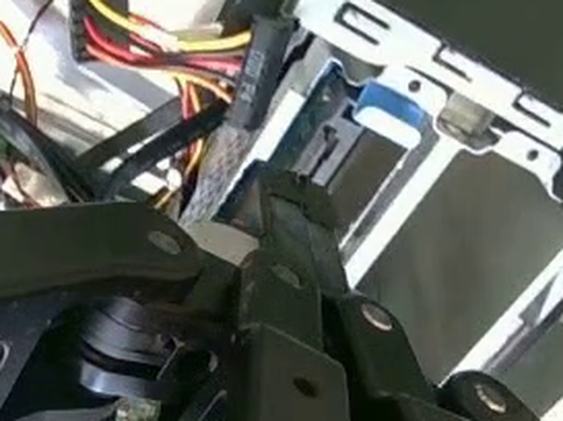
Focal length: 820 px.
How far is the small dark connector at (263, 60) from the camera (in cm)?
16.8
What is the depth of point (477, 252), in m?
0.288
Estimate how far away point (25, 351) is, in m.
0.100
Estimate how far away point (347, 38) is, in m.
0.178
